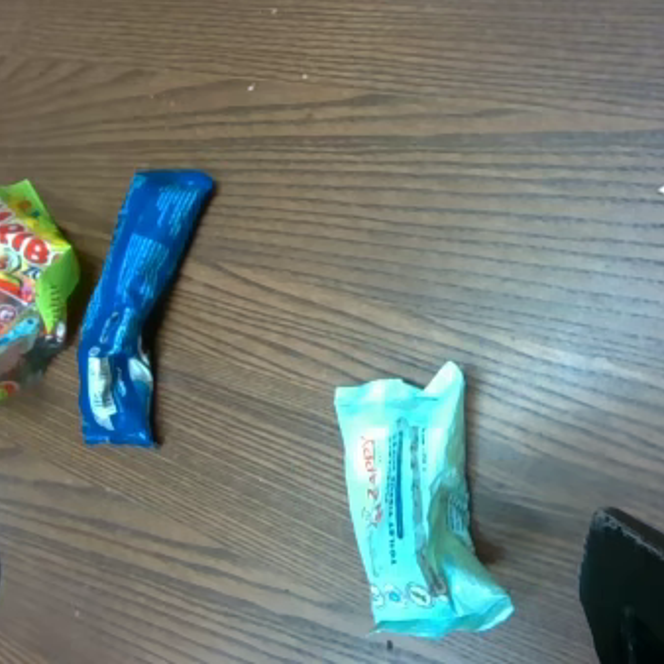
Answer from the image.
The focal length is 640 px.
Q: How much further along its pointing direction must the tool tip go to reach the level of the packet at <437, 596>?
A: 13.1 centimeters
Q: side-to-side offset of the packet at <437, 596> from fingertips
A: 6.6 centimeters to the right
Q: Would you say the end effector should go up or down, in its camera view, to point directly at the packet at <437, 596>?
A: down
